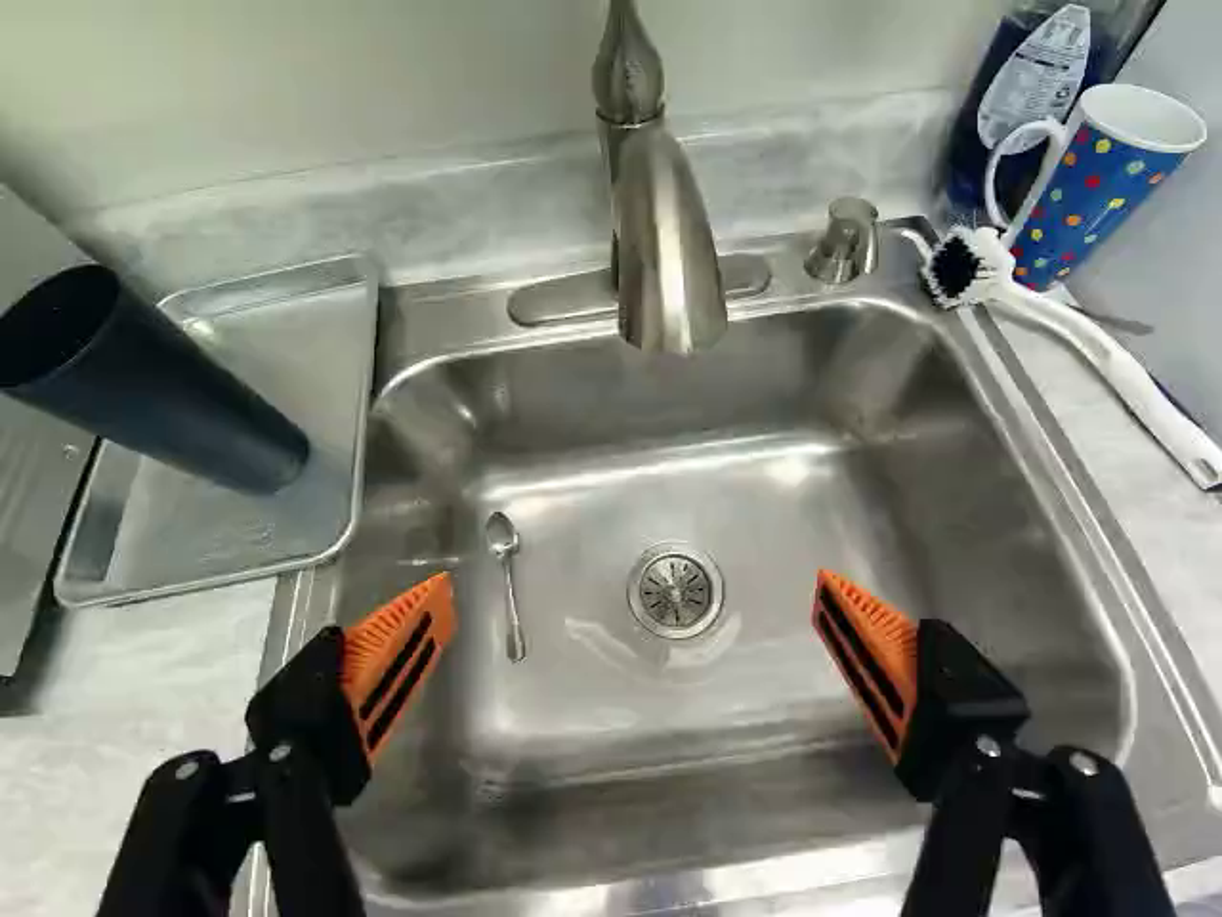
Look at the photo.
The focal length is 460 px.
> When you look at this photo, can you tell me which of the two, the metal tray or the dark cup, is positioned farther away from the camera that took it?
the metal tray
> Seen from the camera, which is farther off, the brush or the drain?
the drain
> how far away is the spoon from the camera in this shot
approximately 54.6 cm
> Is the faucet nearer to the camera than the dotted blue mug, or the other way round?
the faucet
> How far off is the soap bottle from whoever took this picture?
approximately 35.3 cm
